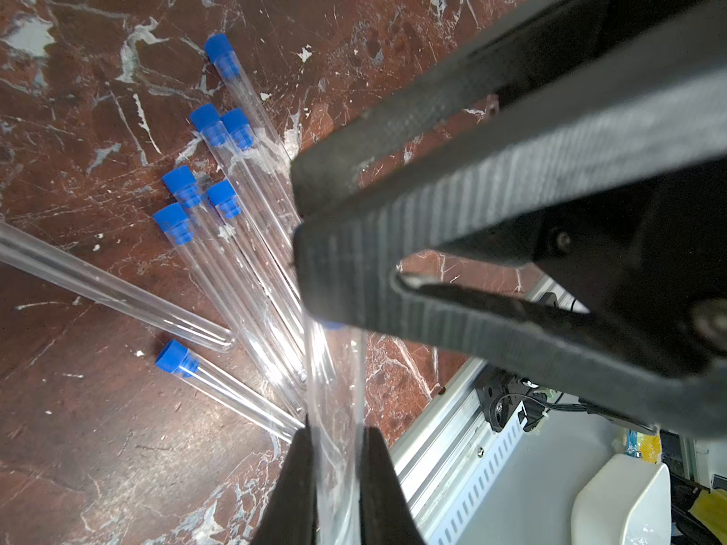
Q: In terms of distance from the camera, does the spot at (243, 479) exceed the spot at (35, 348)?
A: yes
Q: What's the length of the vector from the spot at (164, 413) to the spot at (376, 132)? In cm, please. Tell me briefly.
A: About 19.0 cm.
Q: How far away does the spot at (153, 274) sit from the point where this was shot? In cm, please. Tell me briefly.
A: It's roughly 16.8 cm from the lens.
Q: Tell me how far it is between the spot at (83, 38) and the spot at (243, 479). In cm, please. Tell me briefly.
A: ~25.9 cm
